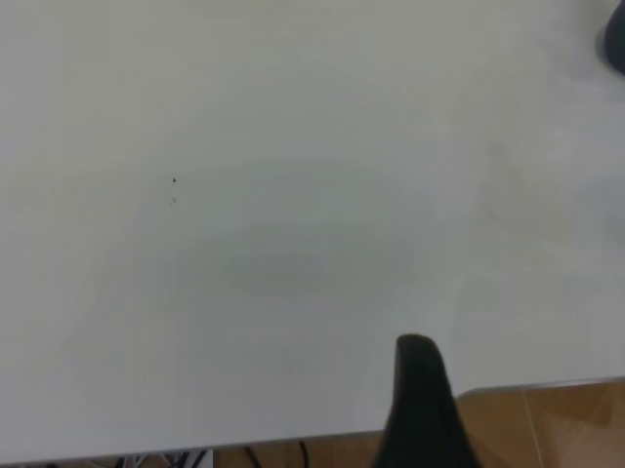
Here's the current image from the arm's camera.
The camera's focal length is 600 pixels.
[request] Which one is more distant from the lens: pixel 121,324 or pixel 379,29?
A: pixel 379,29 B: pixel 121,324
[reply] A
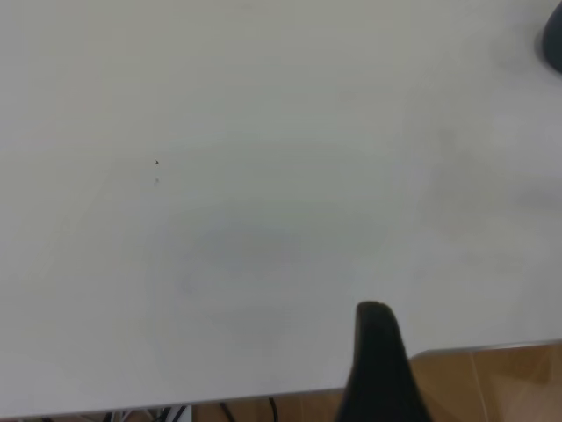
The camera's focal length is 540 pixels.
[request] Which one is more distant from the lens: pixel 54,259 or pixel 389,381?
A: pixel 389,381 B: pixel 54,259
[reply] B
